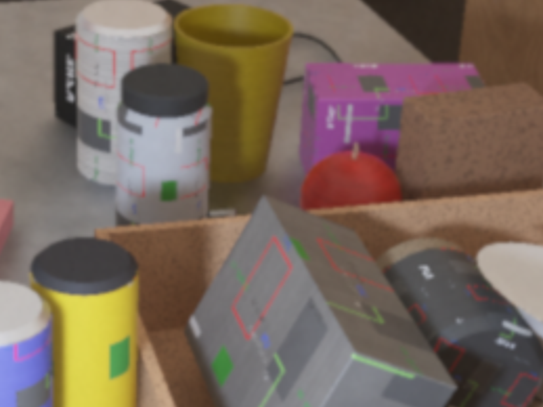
<question>the depth at point (407, 70)?</question>
<answer>From where the picture was taken, point (407, 70) is about 1150 mm away.</answer>
<question>the depth at point (309, 298)?</question>
<answer>From where the picture was taken, point (309, 298) is about 794 mm away.</answer>
<question>the depth at the jar at (162, 145)?</question>
<answer>From where the picture was taken, the jar at (162, 145) is about 972 mm away.</answer>
<question>the depth at the box at (472, 143)?</question>
<answer>From where the picture was taken, the box at (472, 143) is about 1038 mm away.</answer>
<question>the depth at the cup at (237, 80)?</question>
<answer>From where the picture was taken, the cup at (237, 80) is about 1090 mm away.</answer>
<question>the depth at point (342, 359)?</question>
<answer>From where the picture was taken, point (342, 359) is about 747 mm away.</answer>
<question>How far off is the jar at (162, 145) from the cup at (237, 80)?</question>
<answer>A straight line from the cup at (237, 80) to the jar at (162, 145) would be 135 mm long.</answer>
